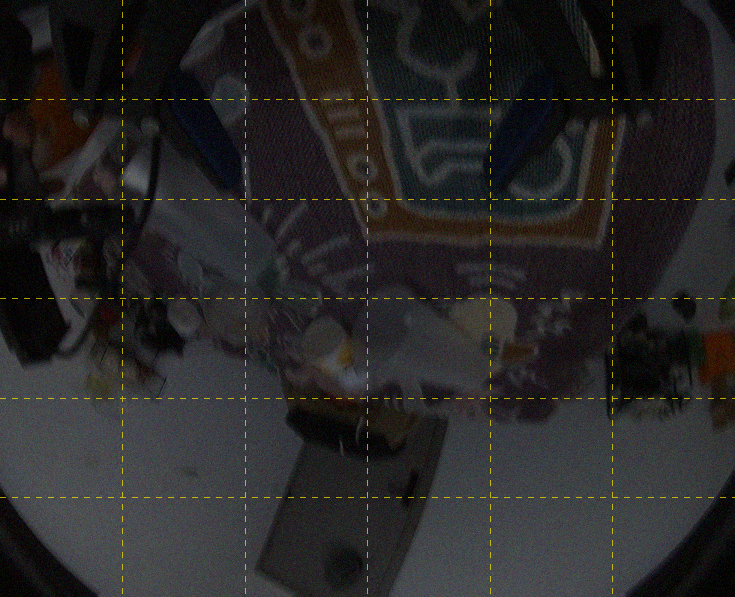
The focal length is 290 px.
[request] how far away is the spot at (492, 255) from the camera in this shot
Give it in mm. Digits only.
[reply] 208
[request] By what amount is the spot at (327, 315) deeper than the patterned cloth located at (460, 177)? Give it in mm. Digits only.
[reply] 218
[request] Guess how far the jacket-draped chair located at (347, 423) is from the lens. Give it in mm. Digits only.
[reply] 1117
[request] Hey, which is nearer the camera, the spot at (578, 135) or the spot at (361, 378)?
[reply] spot at (578, 135)
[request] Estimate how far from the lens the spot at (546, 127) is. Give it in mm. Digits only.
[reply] 61
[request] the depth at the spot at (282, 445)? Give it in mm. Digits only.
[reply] 1587
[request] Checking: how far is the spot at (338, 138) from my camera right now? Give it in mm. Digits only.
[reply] 163
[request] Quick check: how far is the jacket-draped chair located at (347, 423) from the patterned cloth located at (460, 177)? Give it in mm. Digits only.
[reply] 1129
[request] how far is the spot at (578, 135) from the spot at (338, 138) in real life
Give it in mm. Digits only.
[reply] 145
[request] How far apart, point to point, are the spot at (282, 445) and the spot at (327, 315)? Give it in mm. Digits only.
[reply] 1575
